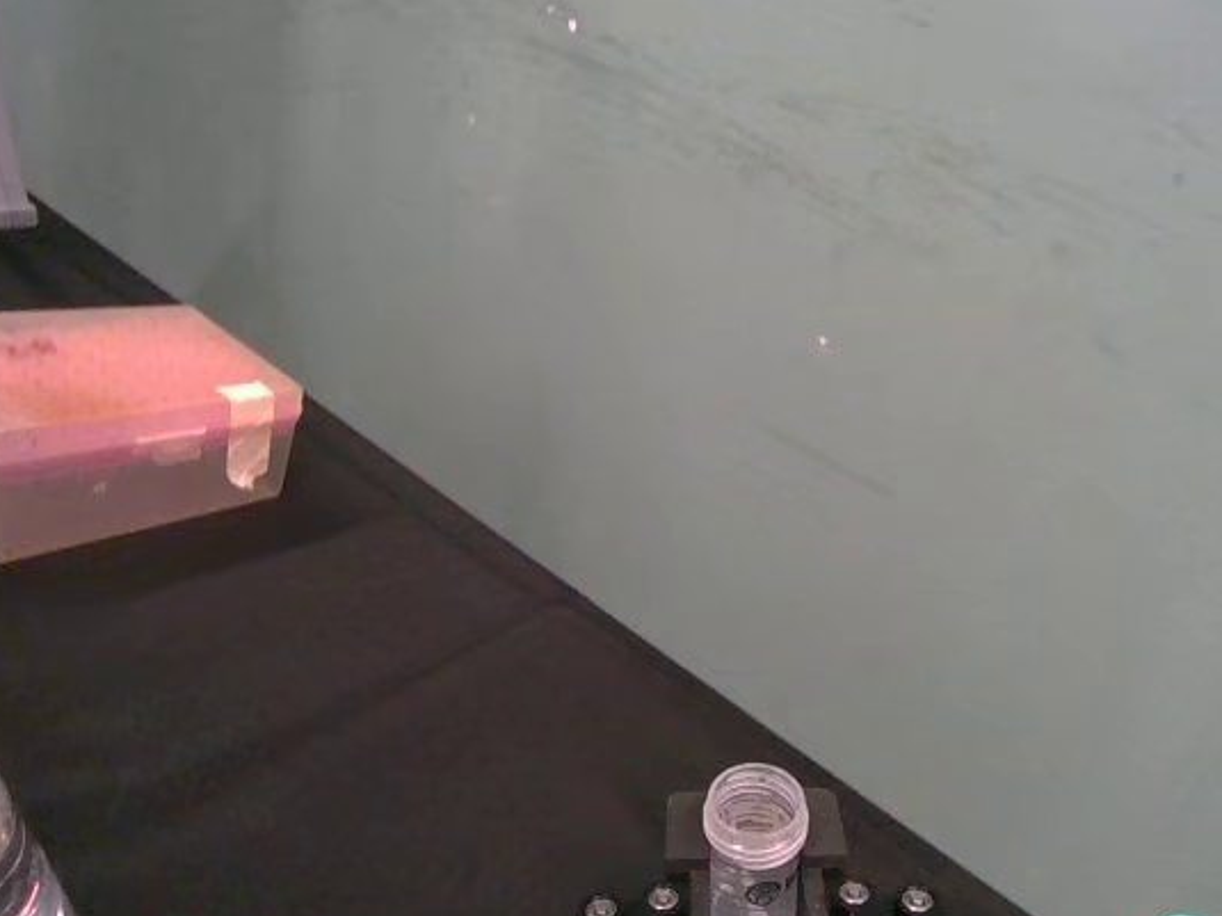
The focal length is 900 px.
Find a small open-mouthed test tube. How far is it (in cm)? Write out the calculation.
Pixel: (759, 823)
Opposite edges: (711, 881), (798, 881)
Size in pixels = 798 - 711 = 87 px
True size: about 1.4 cm
Distance from the camera = focal length * true size / size in pixels = 900 * 1.4 / 87 = 14.5 cm
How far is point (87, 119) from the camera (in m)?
1.064
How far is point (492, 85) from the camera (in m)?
0.777
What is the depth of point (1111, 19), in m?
0.555
